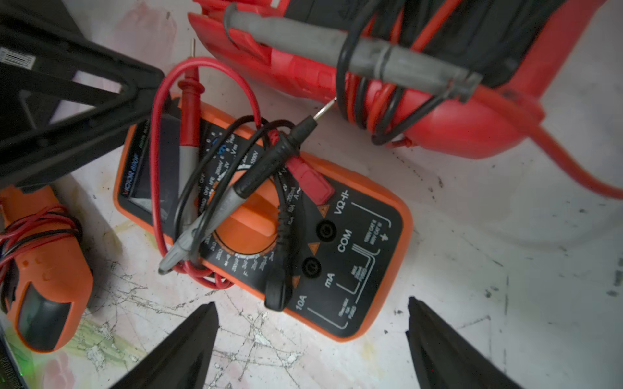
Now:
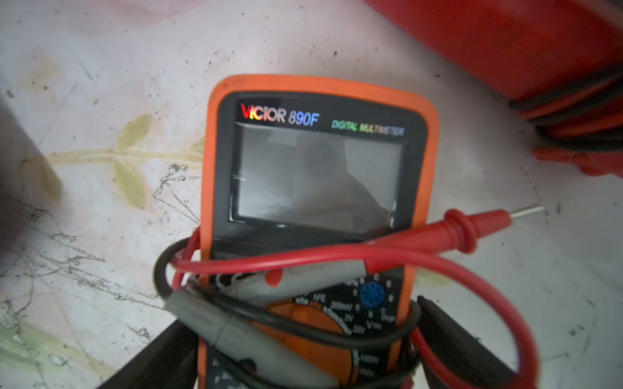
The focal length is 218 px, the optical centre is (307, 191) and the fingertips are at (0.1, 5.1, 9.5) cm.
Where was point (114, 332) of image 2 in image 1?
[158, 336]
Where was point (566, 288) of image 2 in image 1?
[470, 253]
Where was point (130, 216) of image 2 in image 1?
[155, 256]
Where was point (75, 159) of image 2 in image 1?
[126, 227]
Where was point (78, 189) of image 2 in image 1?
[129, 245]
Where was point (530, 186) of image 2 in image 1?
[410, 169]
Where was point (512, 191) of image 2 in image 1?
[396, 177]
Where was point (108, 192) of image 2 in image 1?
[143, 243]
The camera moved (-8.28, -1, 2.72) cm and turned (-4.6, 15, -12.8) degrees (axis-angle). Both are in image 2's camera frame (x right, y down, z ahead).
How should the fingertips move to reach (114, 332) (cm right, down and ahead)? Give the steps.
In image 1: (158, 336)
Lens distortion: small
Corrected for the turn = (158, 336) rotated by (4.6, -15, 12.8) degrees = (28, 297)
Parallax in x = 28 - 114 = -86 px
Pixels from centre = 28 - 307 = -279 px
Depth = (focal length × move right - pixels from centre × move ahead) / parallax = (218 × (-8.28) - (-279) × 2.72) / (-86) = (-1805.04 - (-758.88)) / (-86) = -1046.16 / (-86) = 12.2 cm
Right of the camera ≈ -10.9 cm
Down from the camera ≈ 7.4 cm
From the fingertips = (right, down, depth) - fingertips = (-10.9, 7.4, 12.2) - (0.1, 5.1, 9.5) = (-11.0, 2.3, 2.7) cm
Would closing now pinch that exact spot? no
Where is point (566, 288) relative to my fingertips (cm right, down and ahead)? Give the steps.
In image 1: (470, 253)
Lens distortion: small
Corrected for the turn = (470, 253) rotated by (4.6, -15, 12.8) degrees = (380, 251)
Parallax in x = 380 - 566 = -186 px
Pixels from centre = 380 - 307 = 73 px
Depth = (focal length × move right - pixels from centre × move ahead) / parallax = (218 × (-8.28) - 73 × 2.72) / (-186) = (-1805.04 - 198.56) / (-186) = -2003.6 / (-186) = 10.8 cm
Right of the camera ≈ 12.9 cm
Down from the camera ≈ 4.5 cm
From the fingertips = (right, down, depth) - fingertips = (12.9, 4.5, 10.8) - (0.1, 5.1, 9.5) = (12.8, -0.6, 1.3) cm
Would closing now pinch that exact spot? no
